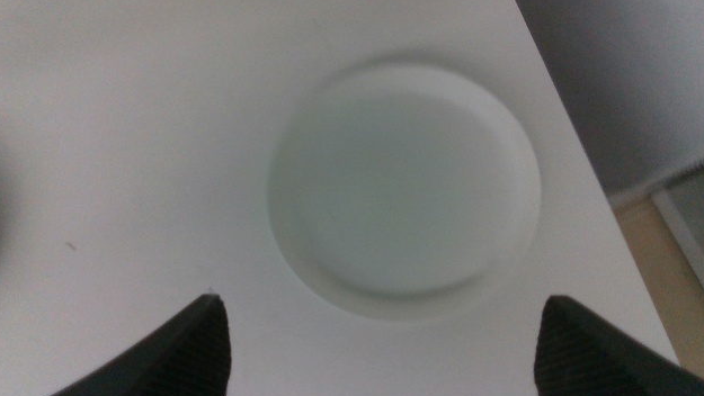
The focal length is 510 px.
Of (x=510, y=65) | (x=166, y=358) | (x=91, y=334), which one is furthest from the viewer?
(x=510, y=65)

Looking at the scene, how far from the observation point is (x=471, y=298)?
339 millimetres

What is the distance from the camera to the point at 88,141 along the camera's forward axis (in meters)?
0.38

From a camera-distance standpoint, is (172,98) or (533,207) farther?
(172,98)

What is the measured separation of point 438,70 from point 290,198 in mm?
142

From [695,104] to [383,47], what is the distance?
0.953 ft

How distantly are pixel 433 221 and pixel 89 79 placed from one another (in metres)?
0.28

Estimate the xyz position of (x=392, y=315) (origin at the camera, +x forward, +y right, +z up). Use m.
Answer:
(0.342, 0.027, -0.079)

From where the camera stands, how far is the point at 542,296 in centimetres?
34.6

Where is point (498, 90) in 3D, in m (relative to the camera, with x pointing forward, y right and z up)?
(0.377, 0.108, 0.079)

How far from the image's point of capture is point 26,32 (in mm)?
411

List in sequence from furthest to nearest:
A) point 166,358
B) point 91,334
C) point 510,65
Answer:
point 510,65, point 91,334, point 166,358

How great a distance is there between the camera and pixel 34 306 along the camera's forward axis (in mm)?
353

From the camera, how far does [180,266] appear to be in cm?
35.6

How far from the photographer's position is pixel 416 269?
0.35m

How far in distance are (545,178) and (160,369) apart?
32.3cm

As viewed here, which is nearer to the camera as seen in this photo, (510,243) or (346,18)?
(510,243)

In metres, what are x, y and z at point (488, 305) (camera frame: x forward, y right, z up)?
(0.345, 0.092, -0.073)

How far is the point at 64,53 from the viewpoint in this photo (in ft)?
1.32

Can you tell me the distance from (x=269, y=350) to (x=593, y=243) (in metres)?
0.23

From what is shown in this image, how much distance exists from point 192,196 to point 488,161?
0.21 meters

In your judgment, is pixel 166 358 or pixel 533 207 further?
pixel 533 207

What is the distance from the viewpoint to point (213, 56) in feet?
1.30
